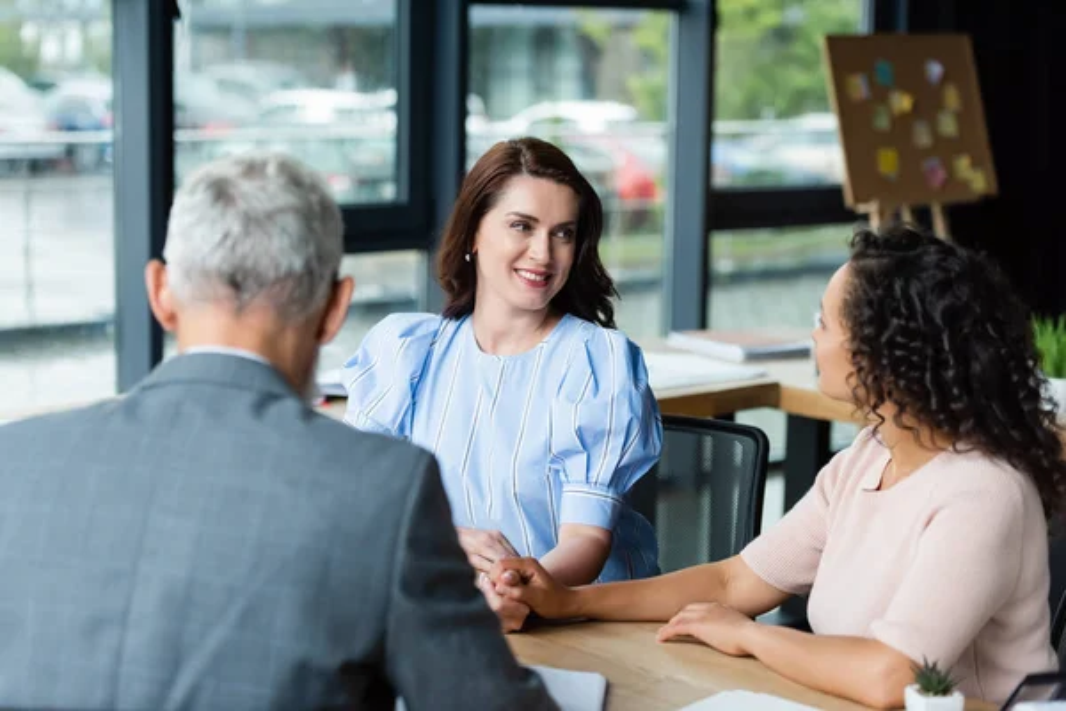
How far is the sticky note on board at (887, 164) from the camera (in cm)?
537.5
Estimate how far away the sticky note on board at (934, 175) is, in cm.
552.3
